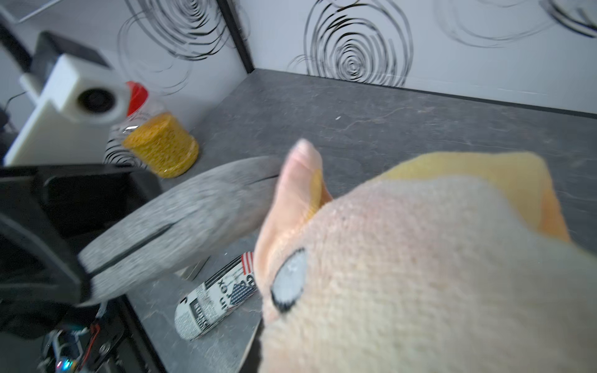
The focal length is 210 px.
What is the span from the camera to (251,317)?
33.5cm

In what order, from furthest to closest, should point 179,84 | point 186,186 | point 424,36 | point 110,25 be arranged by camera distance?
point 179,84
point 110,25
point 424,36
point 186,186

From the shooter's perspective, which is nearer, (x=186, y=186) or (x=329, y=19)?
(x=186, y=186)

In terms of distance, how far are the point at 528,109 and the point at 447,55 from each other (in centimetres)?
18.0

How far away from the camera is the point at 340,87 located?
0.592 meters

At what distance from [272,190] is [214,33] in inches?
32.26

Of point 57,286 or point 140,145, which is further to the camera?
point 140,145

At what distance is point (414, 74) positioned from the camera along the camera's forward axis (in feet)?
1.686

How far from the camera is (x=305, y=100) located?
0.603 meters

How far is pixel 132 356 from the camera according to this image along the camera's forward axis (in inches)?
13.82

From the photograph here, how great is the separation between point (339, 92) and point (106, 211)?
0.563 m

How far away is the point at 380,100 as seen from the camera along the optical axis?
0.519 metres

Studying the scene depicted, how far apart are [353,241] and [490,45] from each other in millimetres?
570

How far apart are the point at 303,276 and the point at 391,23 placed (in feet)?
1.970

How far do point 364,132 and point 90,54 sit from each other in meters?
0.455

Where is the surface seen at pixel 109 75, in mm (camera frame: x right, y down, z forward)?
(-123, -69, 140)

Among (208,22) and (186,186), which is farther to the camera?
(208,22)

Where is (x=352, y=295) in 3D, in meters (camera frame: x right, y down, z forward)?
(0.013, 0.023, 0.046)

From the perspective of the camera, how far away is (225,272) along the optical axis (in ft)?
1.146

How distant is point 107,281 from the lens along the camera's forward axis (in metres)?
0.106

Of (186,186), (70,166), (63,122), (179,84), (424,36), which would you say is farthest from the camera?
(179,84)

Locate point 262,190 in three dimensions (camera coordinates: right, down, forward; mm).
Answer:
(-14, 2, 94)

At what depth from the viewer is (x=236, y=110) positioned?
675 millimetres
